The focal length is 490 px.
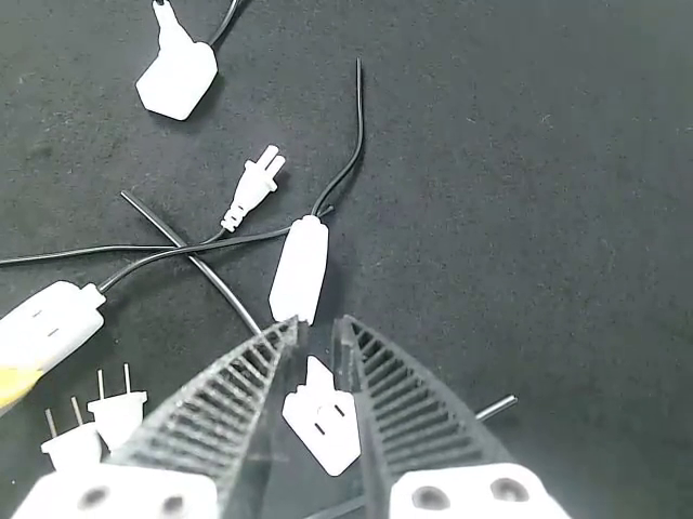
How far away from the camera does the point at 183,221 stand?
0.277 meters

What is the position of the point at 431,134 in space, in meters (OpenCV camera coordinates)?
(0.055, -0.071, 0.297)

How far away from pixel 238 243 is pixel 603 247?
0.199 m

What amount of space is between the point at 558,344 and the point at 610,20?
0.230 meters

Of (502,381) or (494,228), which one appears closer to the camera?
(502,381)

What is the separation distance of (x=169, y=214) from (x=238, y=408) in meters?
0.205

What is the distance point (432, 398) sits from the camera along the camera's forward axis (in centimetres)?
9.7

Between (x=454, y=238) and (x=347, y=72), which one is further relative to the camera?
(x=347, y=72)

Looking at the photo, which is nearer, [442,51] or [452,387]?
[452,387]

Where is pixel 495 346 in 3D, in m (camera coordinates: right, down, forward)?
(0.078, 0.047, 0.249)

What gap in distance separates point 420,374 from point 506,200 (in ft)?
0.658

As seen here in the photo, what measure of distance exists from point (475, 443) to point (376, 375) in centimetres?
2.5

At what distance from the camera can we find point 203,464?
3.26 inches

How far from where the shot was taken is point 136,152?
0.293m

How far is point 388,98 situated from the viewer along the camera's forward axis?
1.008 ft

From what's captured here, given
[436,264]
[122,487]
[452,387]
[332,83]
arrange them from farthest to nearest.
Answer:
[332,83] → [436,264] → [452,387] → [122,487]

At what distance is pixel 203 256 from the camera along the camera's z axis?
0.269 meters

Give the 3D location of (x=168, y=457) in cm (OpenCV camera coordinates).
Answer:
(-2.9, 3.5, 8.4)

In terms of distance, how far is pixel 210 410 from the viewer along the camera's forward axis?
0.094 metres

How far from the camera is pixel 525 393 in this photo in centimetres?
24.1

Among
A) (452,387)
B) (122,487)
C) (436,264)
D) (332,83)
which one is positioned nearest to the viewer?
(122,487)

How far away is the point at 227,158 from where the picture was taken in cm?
29.2

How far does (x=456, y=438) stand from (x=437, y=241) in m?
0.190
